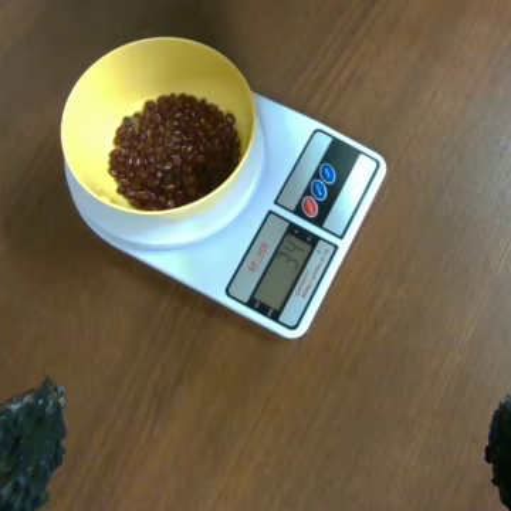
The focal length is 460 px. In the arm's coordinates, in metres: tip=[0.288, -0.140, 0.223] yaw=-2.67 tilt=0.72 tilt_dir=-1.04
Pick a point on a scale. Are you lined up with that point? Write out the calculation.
Scale: pixel (257, 253)
Where the gripper would land if lowered straight down: (300, 391)
Offset right in the picture: about -0.030 m
Offset up in the picture: about 0.094 m
Picture right, in the arm's axes = (cos(yaw), sin(yaw)) = (cos(-2.67), sin(-2.67)) = (-0.891, -0.454)
Picture up, in the arm's axes = (-sin(yaw), cos(yaw)) = (0.454, -0.891)
Move = offset right * picture right + offset up * picture up = -0.030 * (-0.891, -0.454) + 0.094 * (0.454, -0.891) = (0.069, -0.070) m
New position = tip + move = (0.288, -0.140) + (0.069, -0.070) = (0.357, -0.210) m
Distance to move = sqrt(0.069^2 + (-0.070)^2) = 0.098 m
Lined up (within 0.02 m)? 0.098 >= 0.02, so no
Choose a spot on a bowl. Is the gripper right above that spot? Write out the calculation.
Bowl: pixel (159, 66)
Where the gripper would land if lowered straight down: (300, 391)
Offset right in the picture: about -0.094 m
Offset up in the picture: about 0.212 m
Picture right, in the arm's axes = (cos(yaw), sin(yaw)) = (cos(-2.67), sin(-2.67)) = (-0.891, -0.454)
Picture up, in the arm's axes = (-sin(yaw), cos(yaw)) = (0.454, -0.891)
Move = offset right * picture right + offset up * picture up = -0.094 * (-0.891, -0.454) + 0.212 * (0.454, -0.891) = (0.180, -0.146) m
New position = tip + move = (0.288, -0.140) + (0.180, -0.146) = (0.468, -0.286) m
Distance to move = sqrt(0.180^2 + (-0.146)^2) = 0.232 m
Lined up (within 0.02 m)? 0.232 >= 0.02, so no
